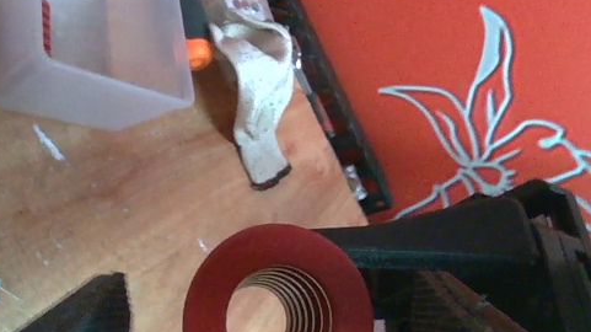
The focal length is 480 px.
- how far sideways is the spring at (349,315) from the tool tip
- right: 16 millimeters
